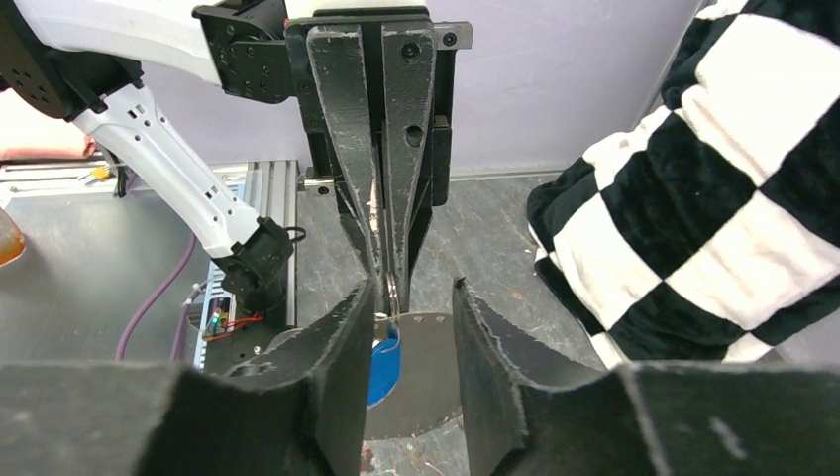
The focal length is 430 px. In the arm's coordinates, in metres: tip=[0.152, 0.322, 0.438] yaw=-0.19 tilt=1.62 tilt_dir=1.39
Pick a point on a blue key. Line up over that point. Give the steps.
Blue key: at (384, 358)
Where the gripper would land: (407, 331)
Error right in the image ~ -0.008 m
Error up in the image ~ -0.009 m
Image right, in the arm's axes = (cos(yaw), sin(yaw)) = (cos(-0.19), sin(-0.19)) = (0.982, -0.189)
Image up, in the arm's axes = (-sin(yaw), cos(yaw)) = (0.189, 0.982)
Move = error right * image right + error up * image up = -0.008 * (0.982, -0.189) + (-0.009) * (0.189, 0.982) = (-0.010, -0.007) m
Target = tip + move = (0.152, 0.322) + (-0.010, -0.007) = (0.142, 0.315) m
Length of the move = sqrt((-0.010)**2 + (-0.007)**2) = 0.012 m
Lined up to begin with (within 0.02 m)? 0.012 < 0.02, so yes
